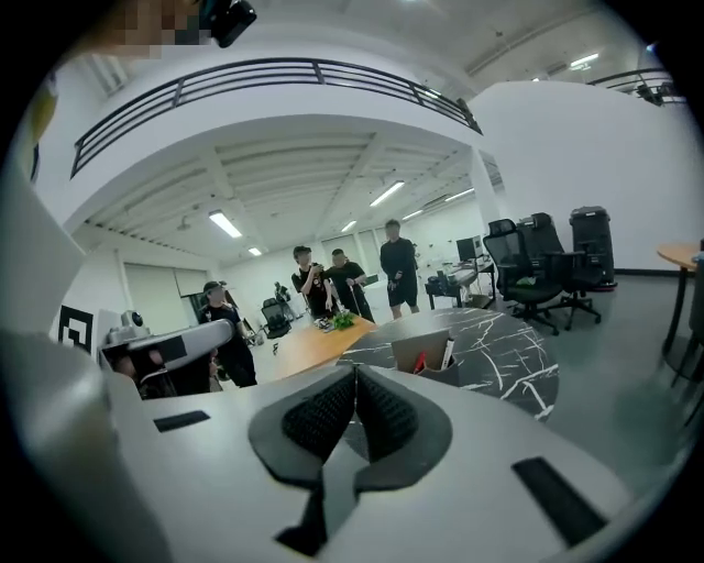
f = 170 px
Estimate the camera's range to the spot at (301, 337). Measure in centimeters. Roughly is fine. Roughly 185 cm from the viewpoint.
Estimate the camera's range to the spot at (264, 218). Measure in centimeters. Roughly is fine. Roughly 329 cm from the viewpoint.
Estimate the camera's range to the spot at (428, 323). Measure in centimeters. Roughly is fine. Roughly 80 cm from the viewpoint.
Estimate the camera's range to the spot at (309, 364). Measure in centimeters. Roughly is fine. Roughly 122 cm from the viewpoint.
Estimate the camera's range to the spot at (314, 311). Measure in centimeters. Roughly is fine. Roughly 224 cm from the viewpoint.
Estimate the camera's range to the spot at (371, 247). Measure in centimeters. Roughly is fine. Roughly 577 cm from the viewpoint.
